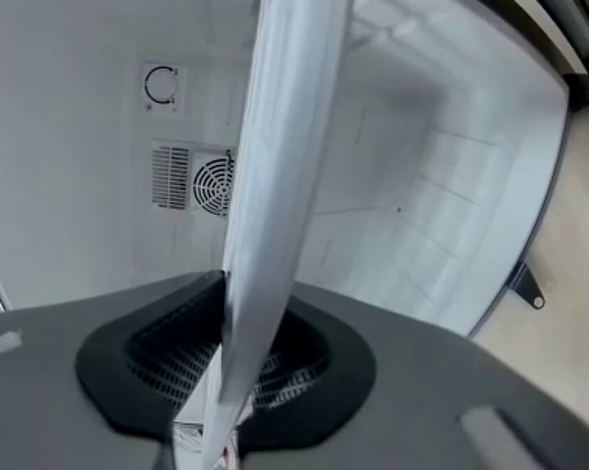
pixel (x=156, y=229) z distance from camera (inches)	12.4
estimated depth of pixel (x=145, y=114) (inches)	8.8
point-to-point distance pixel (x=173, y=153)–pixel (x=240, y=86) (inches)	4.8
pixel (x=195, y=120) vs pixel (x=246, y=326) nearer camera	pixel (x=246, y=326)
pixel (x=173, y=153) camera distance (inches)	10.3
